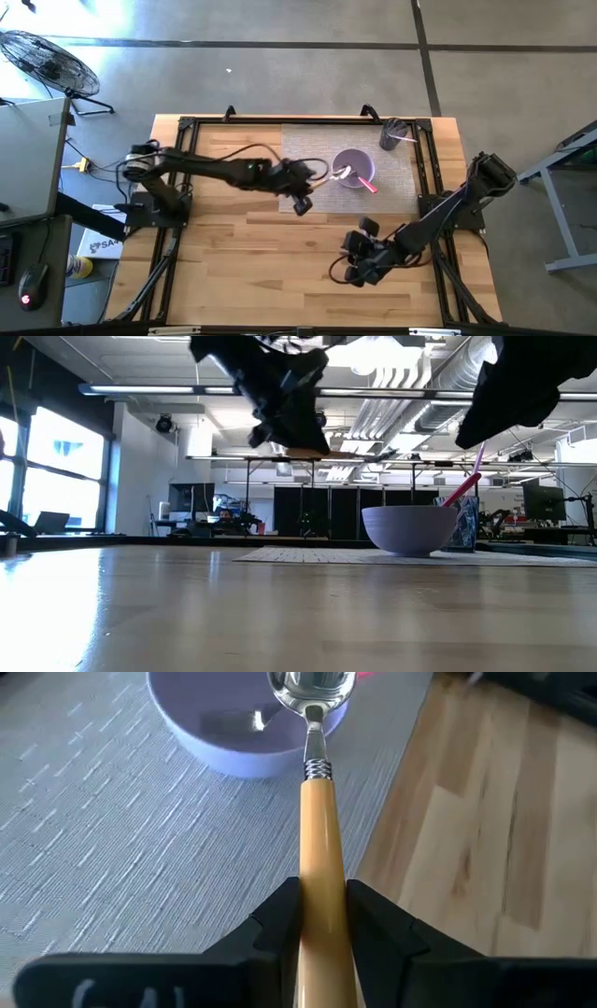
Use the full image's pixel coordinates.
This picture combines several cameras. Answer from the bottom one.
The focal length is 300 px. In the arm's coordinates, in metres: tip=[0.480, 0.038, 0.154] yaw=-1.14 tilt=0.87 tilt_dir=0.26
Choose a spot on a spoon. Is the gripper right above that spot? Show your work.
Spoon: at (317, 812)
Going straight down, the gripper lands at: (328, 895)
Offset right in the picture: about -0.008 m
Offset up in the picture: about 0.024 m
Picture right, in the arm's axes = (cos(yaw), sin(yaw)) = (cos(-1.14), sin(-1.14)) = (0.418, -0.909)
Picture up, in the arm's axes = (-sin(yaw), cos(yaw)) = (0.909, 0.418)
Move = offset right * picture right + offset up * picture up = -0.008 * (0.418, -0.909) + 0.024 * (0.909, 0.418) = (0.018, 0.017) m
Target = tip + move = (0.480, 0.038) + (0.018, 0.017) = (0.498, 0.055) m
Length of the move = sqrt(0.018^2 + 0.017^2) = 0.025 m
Lined up (within 0.02 m)? 0.025 >= 0.02, so no
